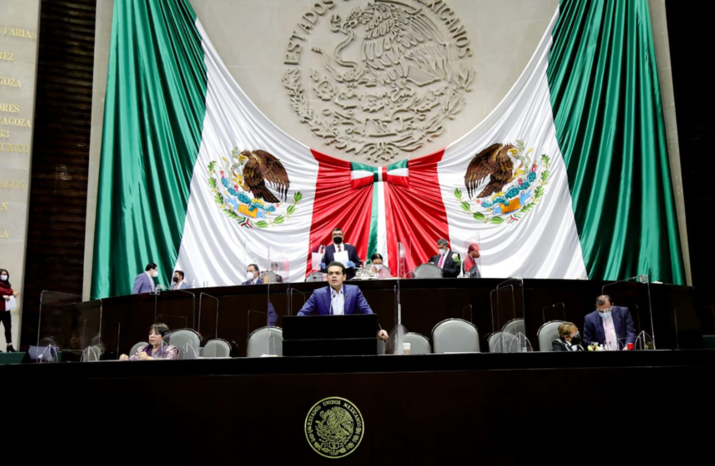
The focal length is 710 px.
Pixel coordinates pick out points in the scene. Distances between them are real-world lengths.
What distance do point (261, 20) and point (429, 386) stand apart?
8.66 meters

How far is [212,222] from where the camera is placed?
1031 centimetres

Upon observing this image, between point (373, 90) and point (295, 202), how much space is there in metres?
2.19

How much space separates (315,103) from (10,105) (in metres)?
4.38

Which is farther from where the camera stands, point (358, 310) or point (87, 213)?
point (87, 213)

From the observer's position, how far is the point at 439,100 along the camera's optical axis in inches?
437

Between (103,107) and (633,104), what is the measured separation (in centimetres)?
780

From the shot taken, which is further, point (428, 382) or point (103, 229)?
point (103, 229)

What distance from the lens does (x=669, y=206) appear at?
390 inches

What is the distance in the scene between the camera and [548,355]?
13.0 feet

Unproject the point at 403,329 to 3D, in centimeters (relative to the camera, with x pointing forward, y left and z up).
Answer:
(561, -36, -76)

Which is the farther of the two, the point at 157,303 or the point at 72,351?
the point at 157,303

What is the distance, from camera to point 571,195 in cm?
1020

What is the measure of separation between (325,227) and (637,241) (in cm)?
444

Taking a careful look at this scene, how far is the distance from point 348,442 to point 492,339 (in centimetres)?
278

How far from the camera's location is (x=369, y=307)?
5.73 m

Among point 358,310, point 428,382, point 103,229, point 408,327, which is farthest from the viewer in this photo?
point 103,229

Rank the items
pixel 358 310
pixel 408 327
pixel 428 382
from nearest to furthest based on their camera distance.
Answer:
pixel 428 382, pixel 358 310, pixel 408 327

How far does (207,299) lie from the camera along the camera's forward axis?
7.95 meters

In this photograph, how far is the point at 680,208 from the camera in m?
10.4

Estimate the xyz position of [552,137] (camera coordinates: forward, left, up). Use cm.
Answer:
(1048, -289, 141)

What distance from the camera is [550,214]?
1027 centimetres

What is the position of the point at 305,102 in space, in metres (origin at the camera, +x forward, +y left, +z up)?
(11.06, 0.81, 2.05)
